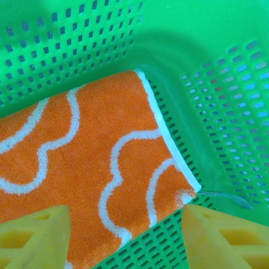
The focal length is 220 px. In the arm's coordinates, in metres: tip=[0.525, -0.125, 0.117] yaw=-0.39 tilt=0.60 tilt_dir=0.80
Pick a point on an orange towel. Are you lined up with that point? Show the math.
Orange towel: pixel (56, 157)
Where the gripper would land if lowered straight down: (103, 189)
Error right in the picture ≈ -0.033 m
Error up in the picture ≈ 0.024 m
Picture right, in the arm's axes = (cos(yaw), sin(yaw)) = (cos(-0.39), sin(-0.39)) = (0.925, -0.380)
Picture up, in the arm's axes = (-sin(yaw), cos(yaw)) = (0.380, 0.925)
Move = error right * picture right + error up * picture up = -0.033 * (0.925, -0.380) + 0.024 * (0.380, 0.925) = (-0.021, 0.035) m
Goal = tip + move = (0.525, -0.125) + (-0.021, 0.035) = (0.504, -0.090) m
Distance to move = sqrt((-0.021)^2 + 0.035^2) = 0.041 m
Lined up (within 0.02 m)? 0.041 >= 0.02, so no
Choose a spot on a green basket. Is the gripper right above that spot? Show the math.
Green basket: pixel (235, 112)
Where the gripper would land if lowered straight down: (103, 189)
Error right in the picture ≈ 0.098 m
Error up in the picture ≈ 0.058 m
Picture right, in the arm's axes = (cos(yaw), sin(yaw)) = (cos(-0.39), sin(-0.39)) = (0.925, -0.380)
Picture up, in the arm's axes = (-sin(yaw), cos(yaw)) = (0.380, 0.925)
Move = error right * picture right + error up * picture up = 0.098 * (0.925, -0.380) + 0.058 * (0.380, 0.925) = (0.113, 0.016) m
Goal = tip + move = (0.525, -0.125) + (0.113, 0.016) = (0.638, -0.109) m
Distance to move = sqrt(0.113^2 + 0.016^2) = 0.114 m
Lined up (within 0.02 m)? 0.114 >= 0.02, so no
